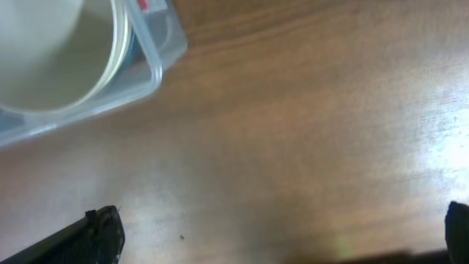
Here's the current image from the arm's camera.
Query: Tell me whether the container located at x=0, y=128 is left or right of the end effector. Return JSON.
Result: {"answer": "left"}
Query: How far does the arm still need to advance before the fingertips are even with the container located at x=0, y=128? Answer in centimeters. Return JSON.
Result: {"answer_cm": 16.7}
